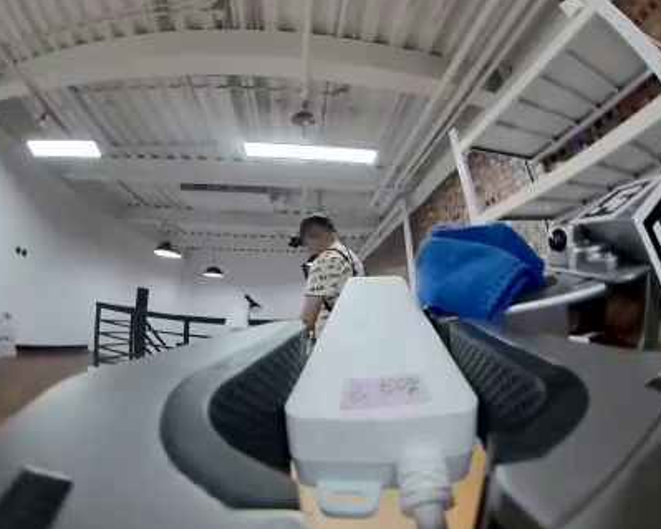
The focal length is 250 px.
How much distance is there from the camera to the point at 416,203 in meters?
3.16

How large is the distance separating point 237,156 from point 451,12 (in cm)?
285.6

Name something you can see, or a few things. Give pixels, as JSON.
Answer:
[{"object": "small pink label", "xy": [381, 393]}]

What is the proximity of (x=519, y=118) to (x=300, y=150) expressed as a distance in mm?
1651

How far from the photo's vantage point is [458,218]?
230.3 cm

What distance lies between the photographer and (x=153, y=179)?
2970mm

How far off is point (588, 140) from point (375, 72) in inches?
55.72

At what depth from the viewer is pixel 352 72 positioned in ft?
4.45

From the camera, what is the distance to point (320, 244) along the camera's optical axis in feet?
5.13

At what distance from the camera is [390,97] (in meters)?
1.91

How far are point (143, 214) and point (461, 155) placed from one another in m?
5.24

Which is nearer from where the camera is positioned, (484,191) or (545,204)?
(545,204)

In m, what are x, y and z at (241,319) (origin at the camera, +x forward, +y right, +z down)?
(2.203, -0.772, 0.488)

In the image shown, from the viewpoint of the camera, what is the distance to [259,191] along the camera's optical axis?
11.043 ft

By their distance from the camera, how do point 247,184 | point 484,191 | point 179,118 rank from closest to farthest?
point 484,191 < point 179,118 < point 247,184

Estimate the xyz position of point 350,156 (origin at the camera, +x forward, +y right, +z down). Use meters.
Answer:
(2.060, 0.164, -0.949)

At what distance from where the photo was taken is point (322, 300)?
1.31 metres

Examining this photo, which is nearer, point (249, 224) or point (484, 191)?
point (484, 191)
